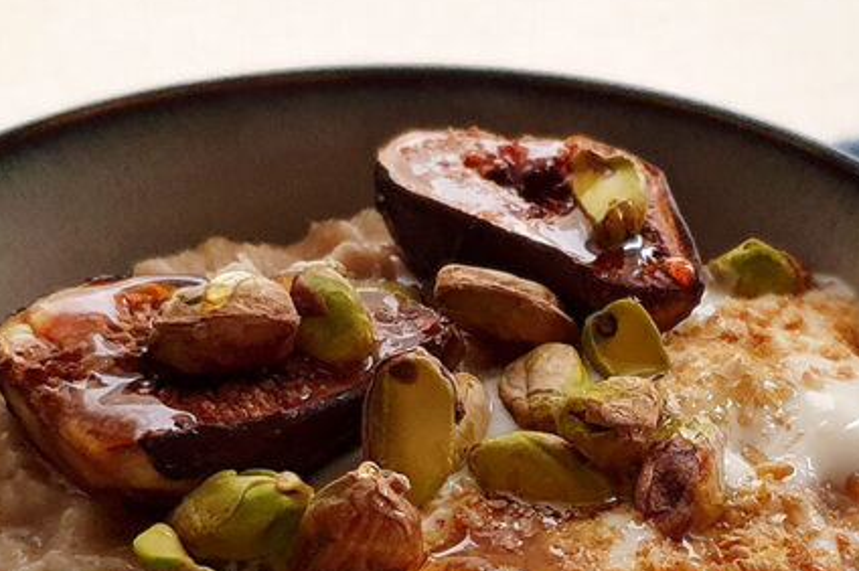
- i need the depth for the baked fig half seen at x=175, y=414
I need it in mm. A rough figure will do.
- The z-distance from the camera to the baked fig half seen at x=175, y=414 is 288mm.
- Seen from the camera, which is farther off, point x=697, y=181 or the pistachio nut seen at x=420, y=422?
- Comparing the pistachio nut seen at x=420, y=422 and point x=697, y=181, the more distant object is point x=697, y=181.
- How far back from the lens is point x=738, y=375, in mm? A rough figure will do.
- The estimated depth of point x=738, y=375 from the camera is 302mm.
- Looking at this photo, what's the depth of point x=590, y=535, in mm? A rough figure will do.
- The camera sees point x=590, y=535 at a depth of 281mm.
